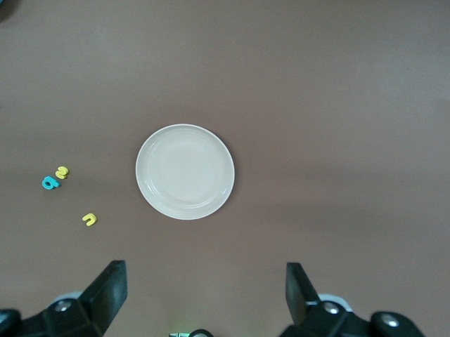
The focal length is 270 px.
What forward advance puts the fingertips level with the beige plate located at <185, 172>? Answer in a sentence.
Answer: The forward offset of the beige plate located at <185, 172> from the gripper's fingertips along the gripper's pointing direction is 15.9 inches.
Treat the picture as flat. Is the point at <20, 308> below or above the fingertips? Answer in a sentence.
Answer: The point at <20, 308> appears below the fingertips in the picture.
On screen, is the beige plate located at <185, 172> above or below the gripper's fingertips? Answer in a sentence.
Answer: The beige plate located at <185, 172> appears above the gripper's fingertips in the photo.
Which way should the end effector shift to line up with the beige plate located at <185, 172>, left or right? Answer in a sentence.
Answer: Horizontally, the beige plate located at <185, 172> is offset from the gripper to the left.
